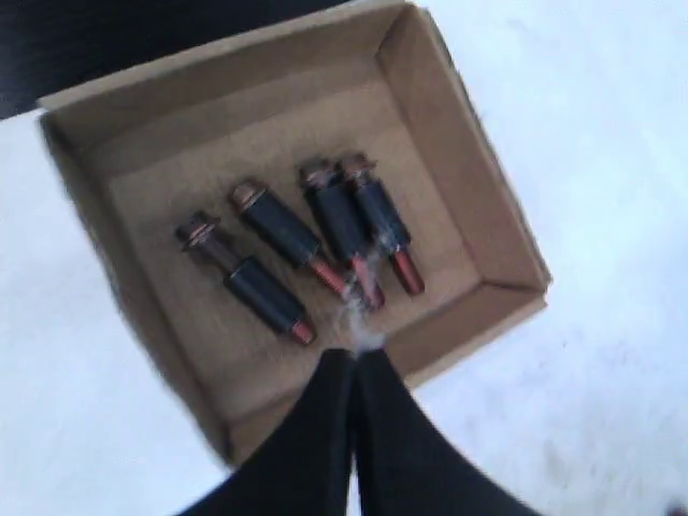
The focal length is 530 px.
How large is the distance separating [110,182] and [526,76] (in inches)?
8.74

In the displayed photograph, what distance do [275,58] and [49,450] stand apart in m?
0.182

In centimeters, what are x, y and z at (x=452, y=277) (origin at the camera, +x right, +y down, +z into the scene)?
(5.4, 2.2, 26.8)

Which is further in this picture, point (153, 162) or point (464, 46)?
point (464, 46)

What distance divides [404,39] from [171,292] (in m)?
0.149

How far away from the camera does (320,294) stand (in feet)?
0.804

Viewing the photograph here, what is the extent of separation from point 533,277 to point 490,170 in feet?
0.170

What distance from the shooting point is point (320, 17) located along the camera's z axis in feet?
0.709

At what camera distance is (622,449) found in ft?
0.967

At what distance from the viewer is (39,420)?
209 mm

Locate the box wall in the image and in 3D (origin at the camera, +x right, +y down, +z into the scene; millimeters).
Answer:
[461,183], at (54, -24, 243)

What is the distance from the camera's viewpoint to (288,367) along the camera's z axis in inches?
9.41

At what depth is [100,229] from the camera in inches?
7.88

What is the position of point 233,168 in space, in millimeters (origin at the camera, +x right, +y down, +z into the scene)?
(-49, -30, 237)

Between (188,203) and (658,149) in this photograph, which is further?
(658,149)

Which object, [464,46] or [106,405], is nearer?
[106,405]

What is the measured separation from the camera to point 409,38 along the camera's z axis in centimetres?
23.3

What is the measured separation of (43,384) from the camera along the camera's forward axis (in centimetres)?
21.0
